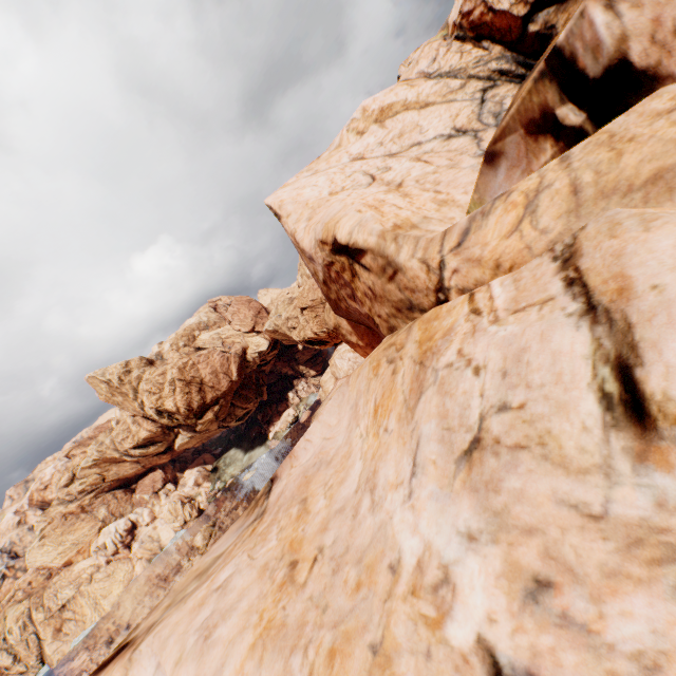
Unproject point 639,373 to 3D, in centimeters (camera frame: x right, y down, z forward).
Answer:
(316, 37, 355)

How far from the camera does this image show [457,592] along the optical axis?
417 cm

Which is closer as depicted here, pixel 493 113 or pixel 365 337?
pixel 493 113

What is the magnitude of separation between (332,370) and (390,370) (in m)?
64.8

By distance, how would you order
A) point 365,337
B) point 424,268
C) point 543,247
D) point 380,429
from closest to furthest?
point 543,247 → point 380,429 → point 424,268 → point 365,337

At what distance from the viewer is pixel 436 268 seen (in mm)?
7996

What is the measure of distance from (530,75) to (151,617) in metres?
17.1

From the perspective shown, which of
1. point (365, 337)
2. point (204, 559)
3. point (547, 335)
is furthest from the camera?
point (365, 337)

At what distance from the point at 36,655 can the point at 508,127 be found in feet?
417

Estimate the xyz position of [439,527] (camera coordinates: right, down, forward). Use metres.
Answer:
(1.41, 2.63, 4.69)

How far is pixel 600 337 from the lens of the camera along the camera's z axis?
4027mm

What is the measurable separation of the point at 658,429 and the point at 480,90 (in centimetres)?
1811

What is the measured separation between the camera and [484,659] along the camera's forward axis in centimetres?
381

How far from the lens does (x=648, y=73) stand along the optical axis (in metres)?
5.66

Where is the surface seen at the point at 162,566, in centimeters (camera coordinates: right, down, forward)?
(-4081, 5307, 7844)

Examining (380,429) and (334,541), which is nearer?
(334,541)

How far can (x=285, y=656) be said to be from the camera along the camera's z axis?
504cm

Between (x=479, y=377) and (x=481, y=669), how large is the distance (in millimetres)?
3576

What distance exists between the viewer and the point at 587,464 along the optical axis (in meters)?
3.67

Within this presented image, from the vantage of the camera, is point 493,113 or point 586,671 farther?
point 493,113

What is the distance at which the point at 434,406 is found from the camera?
6.14m

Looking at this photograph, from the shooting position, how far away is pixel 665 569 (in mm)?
3193

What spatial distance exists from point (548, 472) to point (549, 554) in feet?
2.99
